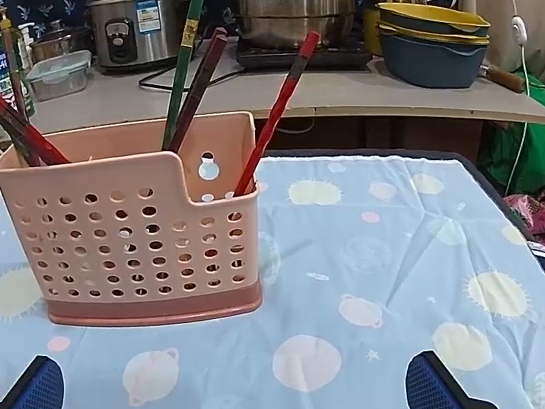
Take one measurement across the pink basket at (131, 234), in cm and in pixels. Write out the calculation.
Real span ≈ 15.9 cm
Edges: (120, 123), (139, 325)
Apparent span = √((139 − 120)² + (325 − 123)²) = 203 px
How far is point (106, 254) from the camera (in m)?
0.297
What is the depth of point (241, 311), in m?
0.337
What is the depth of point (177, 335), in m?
0.322
